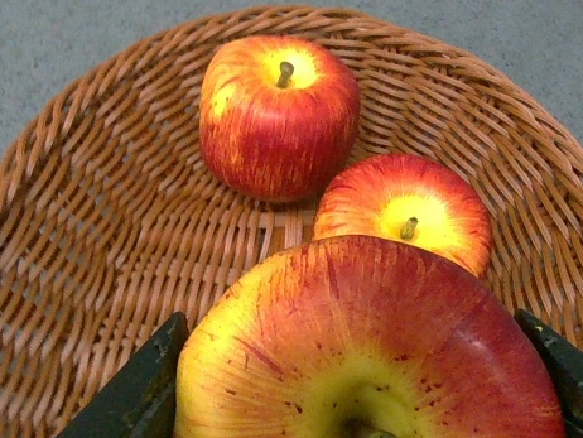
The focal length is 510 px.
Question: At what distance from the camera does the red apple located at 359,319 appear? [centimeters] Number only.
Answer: 7.6

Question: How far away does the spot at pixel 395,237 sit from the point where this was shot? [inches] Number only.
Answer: 6.9

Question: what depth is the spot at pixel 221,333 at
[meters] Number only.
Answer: 0.078

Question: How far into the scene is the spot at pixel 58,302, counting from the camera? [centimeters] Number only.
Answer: 19.9

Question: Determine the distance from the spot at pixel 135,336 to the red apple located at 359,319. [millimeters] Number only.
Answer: 158

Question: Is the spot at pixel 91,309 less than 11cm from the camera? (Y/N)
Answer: N.

